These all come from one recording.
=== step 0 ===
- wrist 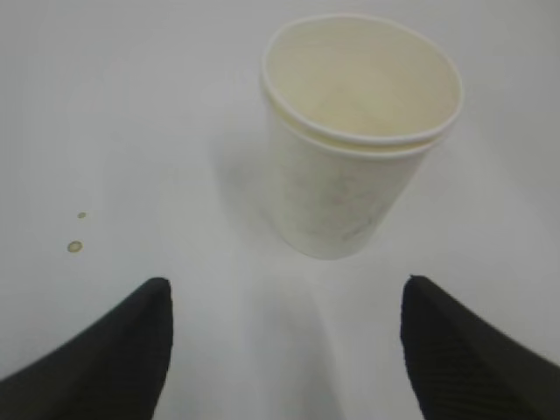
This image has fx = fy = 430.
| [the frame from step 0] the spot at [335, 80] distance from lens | 19.4 centimetres. |
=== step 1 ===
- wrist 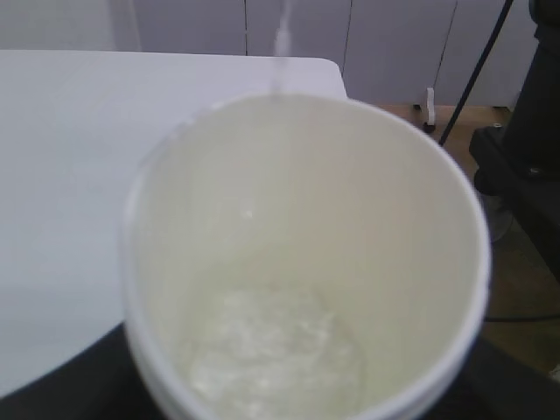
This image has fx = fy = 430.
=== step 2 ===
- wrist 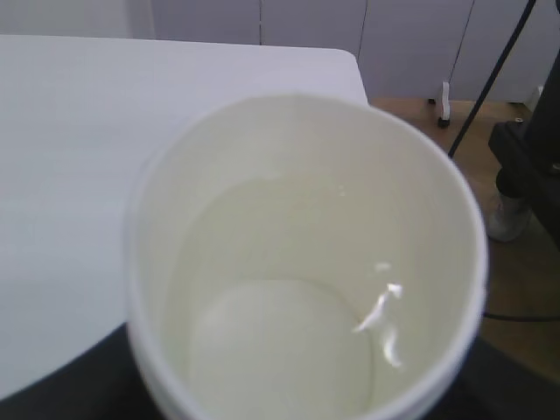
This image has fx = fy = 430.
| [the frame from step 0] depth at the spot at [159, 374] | 10.9 centimetres. |
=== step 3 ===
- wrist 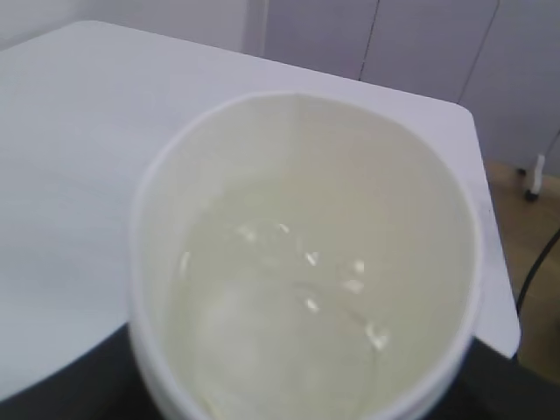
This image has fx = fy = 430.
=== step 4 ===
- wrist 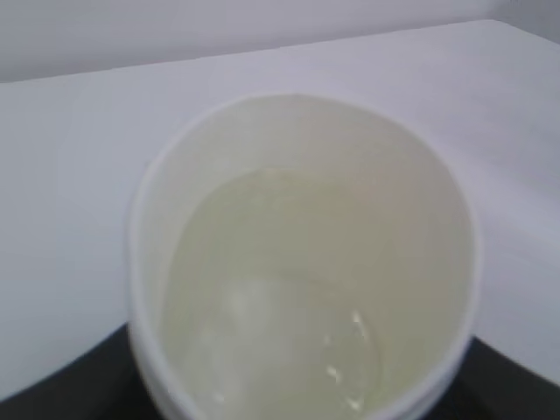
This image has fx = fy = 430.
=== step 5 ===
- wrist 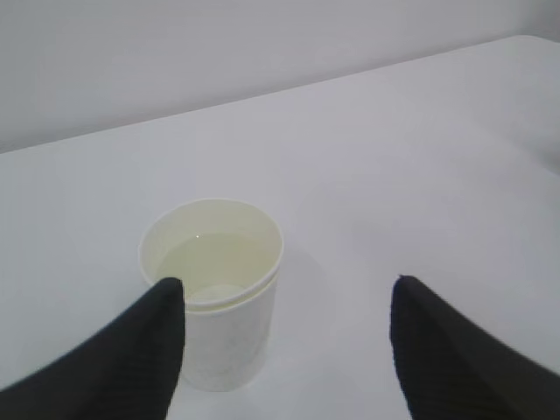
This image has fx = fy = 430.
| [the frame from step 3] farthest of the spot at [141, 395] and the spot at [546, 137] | The spot at [546, 137]. |
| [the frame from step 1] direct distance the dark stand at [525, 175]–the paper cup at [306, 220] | 25.5 centimetres. |
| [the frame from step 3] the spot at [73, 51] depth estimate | 55.9 centimetres. |
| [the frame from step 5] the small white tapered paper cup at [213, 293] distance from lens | 28.4 centimetres. |
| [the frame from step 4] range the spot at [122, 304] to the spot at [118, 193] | 7.6 centimetres. |
